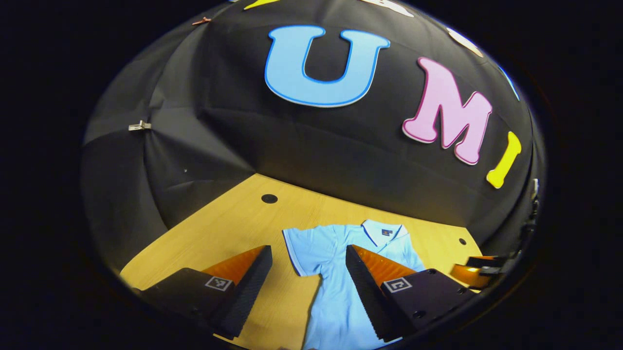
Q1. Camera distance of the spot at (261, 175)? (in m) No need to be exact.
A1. 0.56 metres

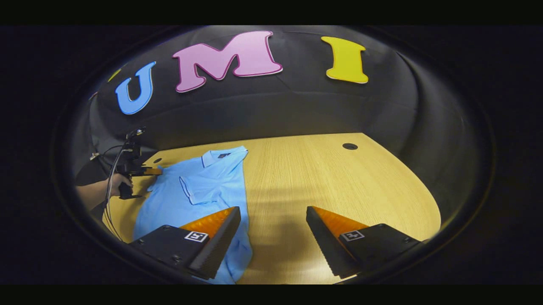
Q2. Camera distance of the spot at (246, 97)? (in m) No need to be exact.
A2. 0.44 metres

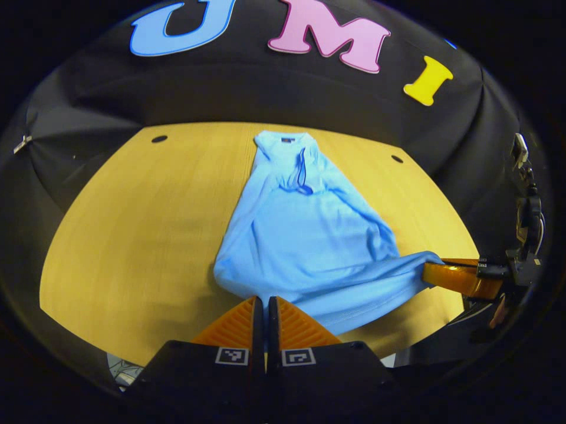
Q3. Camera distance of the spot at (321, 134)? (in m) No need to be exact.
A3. 0.59 metres

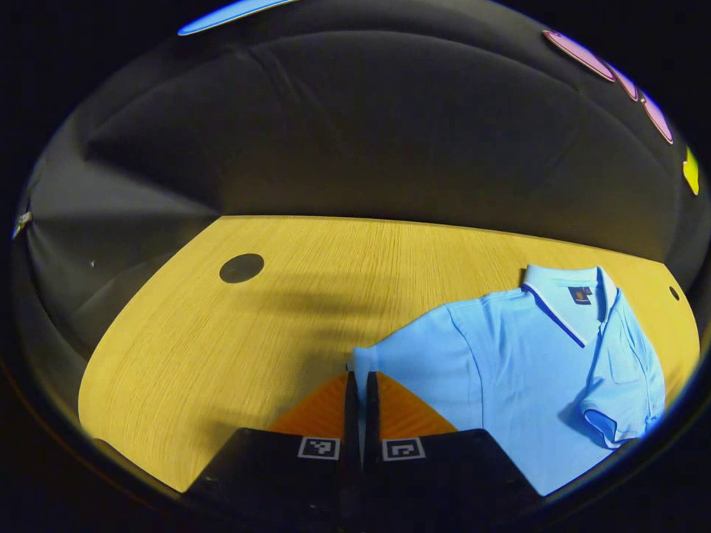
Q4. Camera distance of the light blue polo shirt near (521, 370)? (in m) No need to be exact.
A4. 0.14 metres

